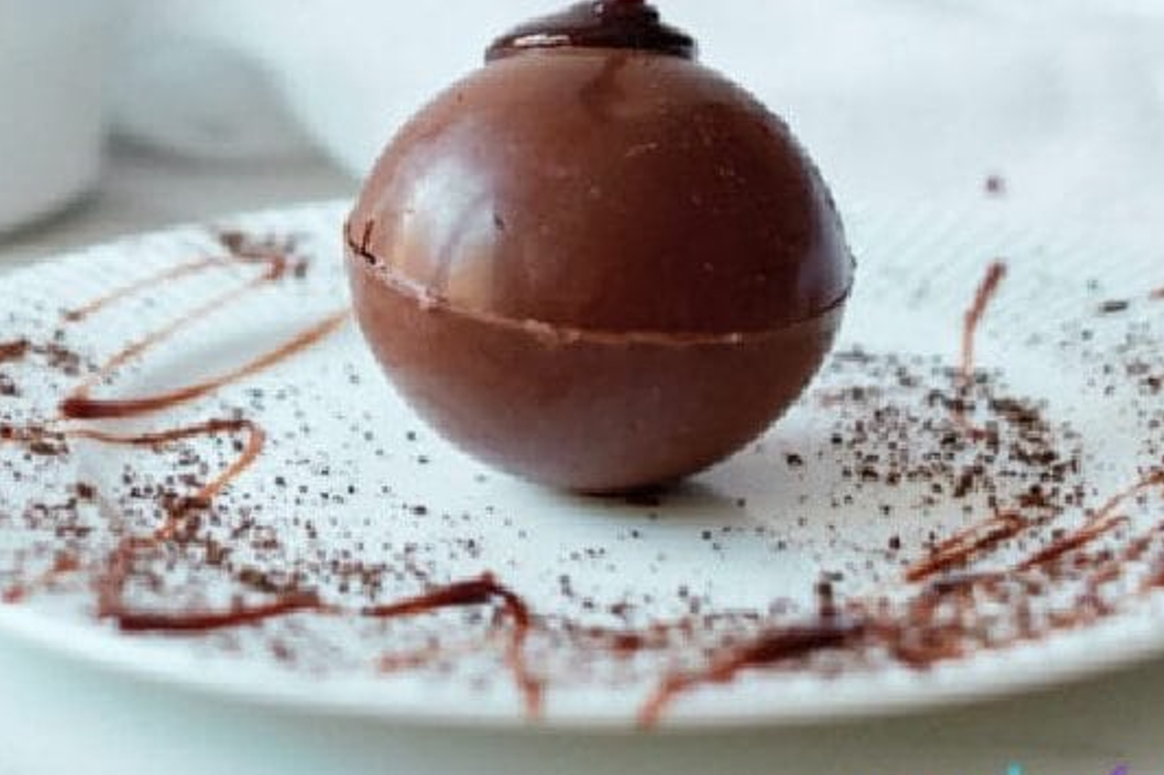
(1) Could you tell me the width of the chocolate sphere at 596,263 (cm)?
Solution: A grasp on the chocolate sphere at 596,263 requires a jaw opening of about 6.8 cm.
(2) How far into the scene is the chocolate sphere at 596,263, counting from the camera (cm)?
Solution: The chocolate sphere at 596,263 appears at a camera distance of 52.8 cm.
